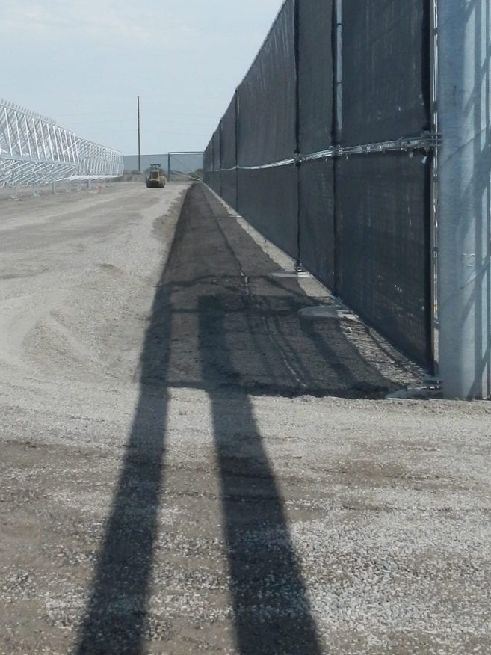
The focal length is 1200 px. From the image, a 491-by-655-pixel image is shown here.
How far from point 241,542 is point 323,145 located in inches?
353

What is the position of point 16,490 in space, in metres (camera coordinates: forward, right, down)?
(5.56, -1.01, 0.71)

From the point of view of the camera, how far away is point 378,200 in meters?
9.80

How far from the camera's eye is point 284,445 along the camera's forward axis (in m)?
6.29

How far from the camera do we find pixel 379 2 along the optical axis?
31.1 ft

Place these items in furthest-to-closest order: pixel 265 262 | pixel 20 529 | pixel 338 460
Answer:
pixel 265 262 → pixel 338 460 → pixel 20 529

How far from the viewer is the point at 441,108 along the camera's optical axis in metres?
7.57

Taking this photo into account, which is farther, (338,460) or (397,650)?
(338,460)

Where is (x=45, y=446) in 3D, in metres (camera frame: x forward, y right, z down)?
(6.32, -1.01, 0.59)

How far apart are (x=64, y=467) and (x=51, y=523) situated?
0.86 metres

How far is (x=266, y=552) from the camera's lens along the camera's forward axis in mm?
4658

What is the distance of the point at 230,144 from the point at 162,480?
115ft

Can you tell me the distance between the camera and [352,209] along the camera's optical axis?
1133 cm

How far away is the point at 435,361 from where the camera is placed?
8.29m

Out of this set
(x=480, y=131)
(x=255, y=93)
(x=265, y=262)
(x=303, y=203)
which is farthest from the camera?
(x=255, y=93)

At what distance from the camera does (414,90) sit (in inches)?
321

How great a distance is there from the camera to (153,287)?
16.2 m

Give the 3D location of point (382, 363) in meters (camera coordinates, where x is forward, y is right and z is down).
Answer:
(9.56, 1.08, 0.27)

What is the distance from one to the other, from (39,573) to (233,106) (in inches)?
1326

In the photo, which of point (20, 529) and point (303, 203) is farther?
point (303, 203)

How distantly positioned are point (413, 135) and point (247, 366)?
2257 millimetres

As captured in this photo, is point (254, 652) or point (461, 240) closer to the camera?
point (254, 652)

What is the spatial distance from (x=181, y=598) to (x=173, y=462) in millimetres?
1760
